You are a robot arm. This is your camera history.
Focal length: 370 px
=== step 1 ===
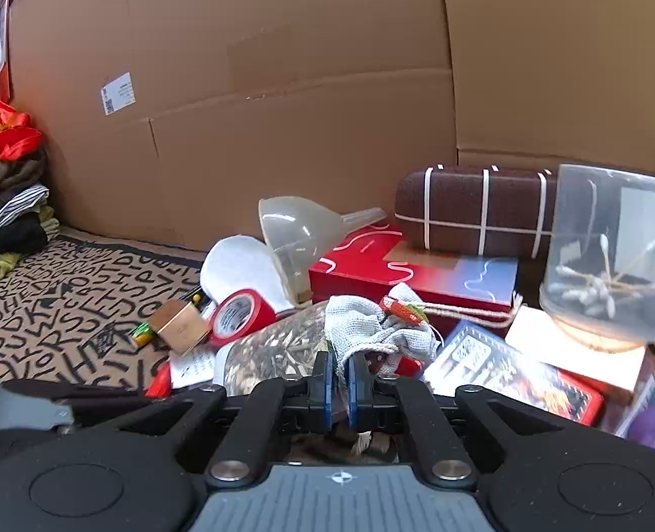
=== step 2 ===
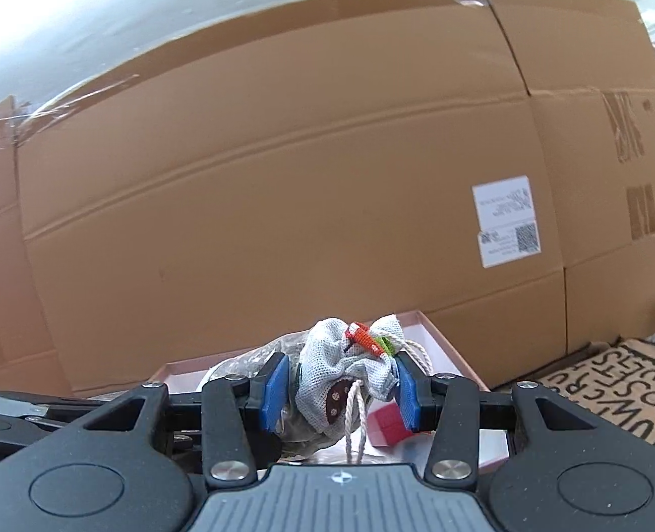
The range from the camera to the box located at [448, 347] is 11.6 in.
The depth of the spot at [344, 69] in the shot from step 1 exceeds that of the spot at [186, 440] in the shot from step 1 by 8.3 in.
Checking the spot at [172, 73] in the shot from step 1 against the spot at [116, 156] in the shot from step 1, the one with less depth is the spot at [172, 73] in the shot from step 1.
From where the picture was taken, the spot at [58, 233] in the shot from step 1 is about 25.0 in away.
